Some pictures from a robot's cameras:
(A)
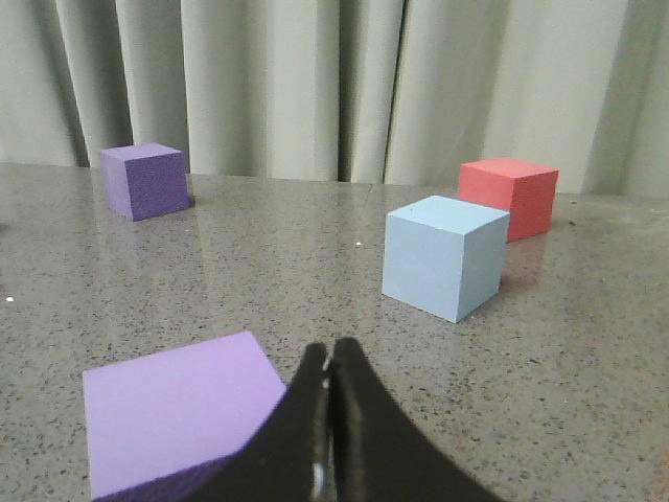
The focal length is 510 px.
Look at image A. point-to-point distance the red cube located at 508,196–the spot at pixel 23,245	41.5 cm
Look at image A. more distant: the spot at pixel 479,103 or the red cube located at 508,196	The spot at pixel 479,103
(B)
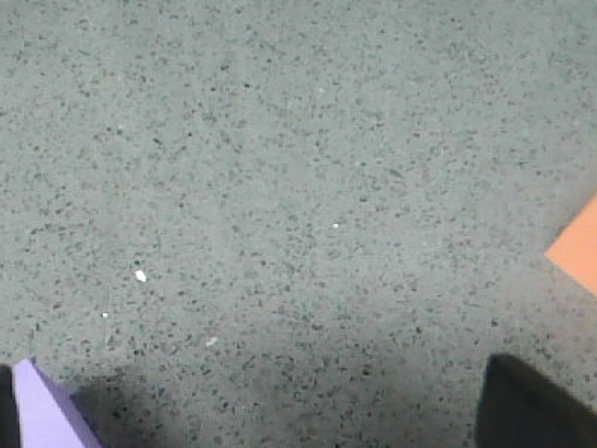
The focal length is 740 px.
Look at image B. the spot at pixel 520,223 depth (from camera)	32.2 cm
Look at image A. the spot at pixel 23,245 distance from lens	43.9 cm
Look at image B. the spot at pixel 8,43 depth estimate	34.0 cm
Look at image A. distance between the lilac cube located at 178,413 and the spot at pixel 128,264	27.3 cm
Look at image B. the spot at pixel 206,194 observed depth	31.6 cm
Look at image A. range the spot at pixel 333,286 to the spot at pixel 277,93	34.3 cm
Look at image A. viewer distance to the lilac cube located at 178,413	16.1 cm
